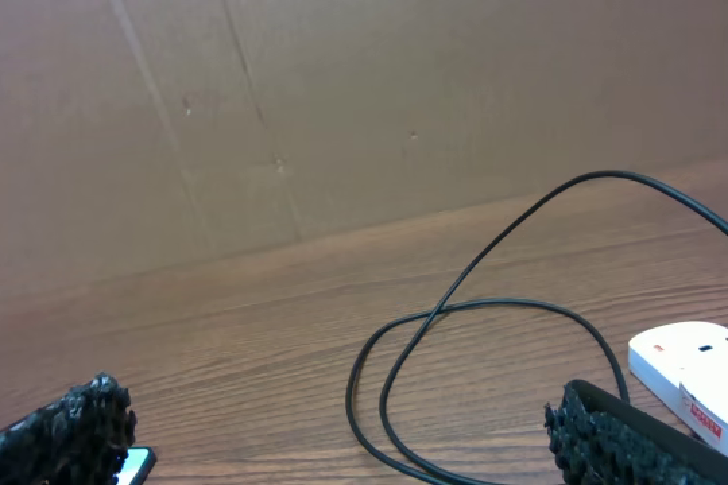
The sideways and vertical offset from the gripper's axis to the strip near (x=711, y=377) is 19.1 cm to the right and 9.0 cm down.
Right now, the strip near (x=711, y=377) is 23.7 cm from the gripper tips.
